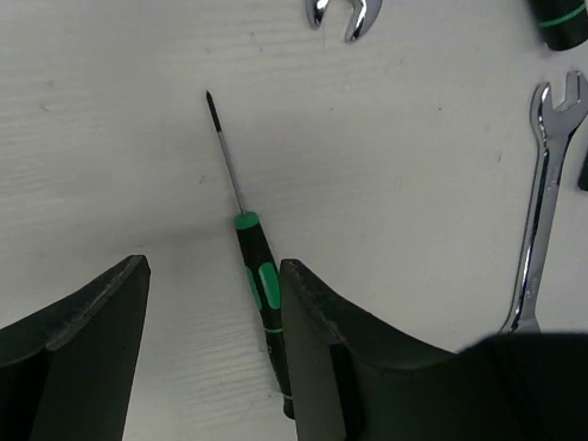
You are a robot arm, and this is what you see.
After trading the spots of the small silver wrench at (555,125) and the screwdriver at (254,245), which way would the small silver wrench at (555,125) have moved in the picture, right or left?
Answer: left
If the gripper drifted off the screwdriver at (254,245) and ended up over the small silver wrench at (555,125), which way did it drift, right or left?
Answer: right
